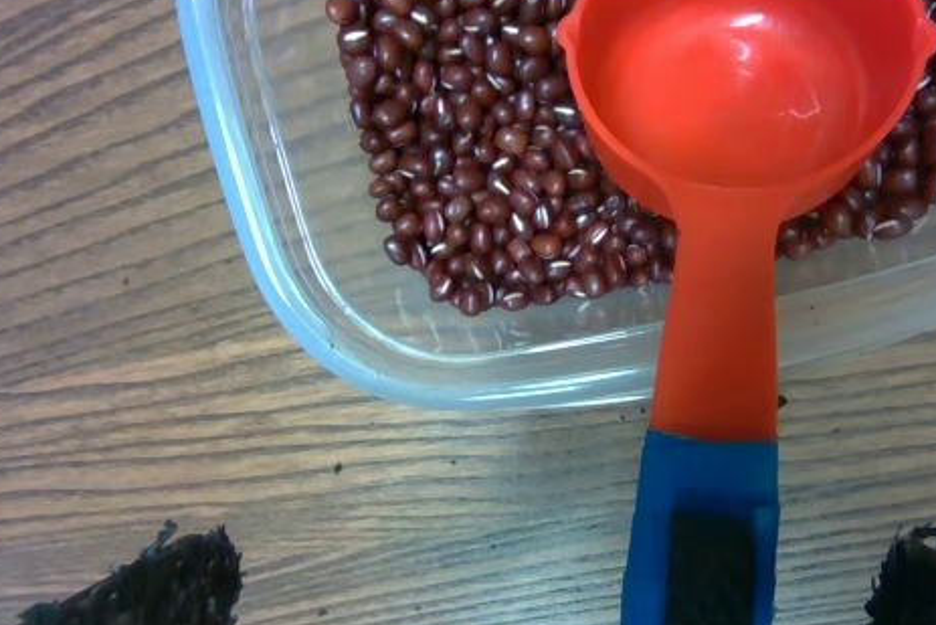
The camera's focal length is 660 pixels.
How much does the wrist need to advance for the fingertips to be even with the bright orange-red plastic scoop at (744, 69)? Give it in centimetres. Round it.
approximately 8 centimetres
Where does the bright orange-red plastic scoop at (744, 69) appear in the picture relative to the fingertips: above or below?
above
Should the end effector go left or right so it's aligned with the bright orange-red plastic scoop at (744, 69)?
right
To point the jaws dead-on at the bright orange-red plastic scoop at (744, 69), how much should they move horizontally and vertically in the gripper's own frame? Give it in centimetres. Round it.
right 4 centimetres, then up 6 centimetres
